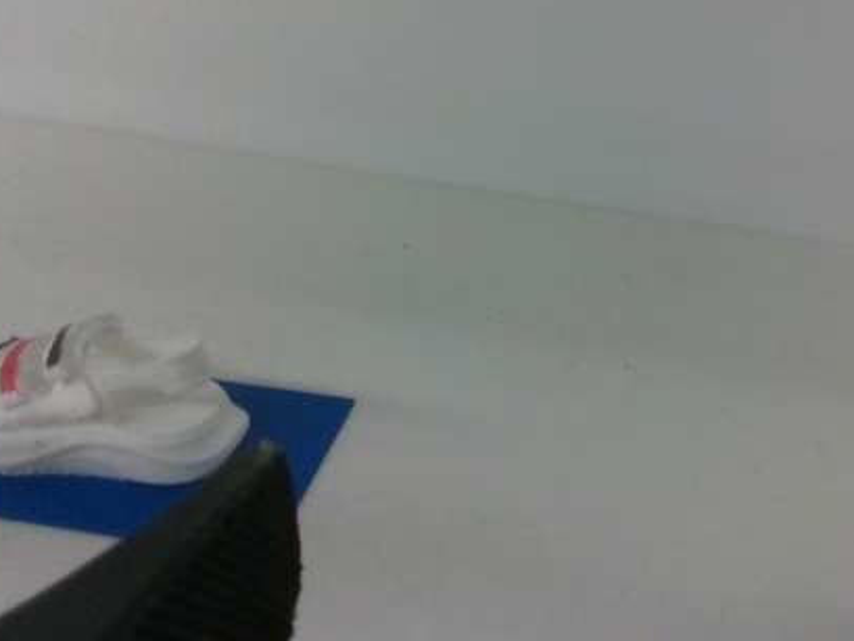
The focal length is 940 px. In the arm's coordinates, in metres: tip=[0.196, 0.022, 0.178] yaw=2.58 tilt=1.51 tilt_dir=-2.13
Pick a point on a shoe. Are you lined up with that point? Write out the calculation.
Shoe: pixel (78, 401)
Going straight down, the gripper lands: below the image
Offset right in the image ≈ -0.167 m
Offset up in the image ≈ 0.200 m
Image right, in the arm's axes = (cos(yaw), sin(yaw)) = (cos(2.58), sin(2.58)) = (-0.846, 0.533)
Image up, in the arm's axes = (-sin(yaw), cos(yaw)) = (-0.533, -0.846)
Move = offset right * image right + offset up * image up = -0.167 * (-0.846, 0.533) + 0.200 * (-0.533, -0.846) = (0.035, -0.258) m
New position = tip + move = (0.196, 0.022) + (0.035, -0.258) = (0.231, -0.236) m
Length of the move = sqrt(0.035^2 + (-0.258)^2) = 0.260 m
Lined up (within 0.02 m)? 0.260 >= 0.02, so no
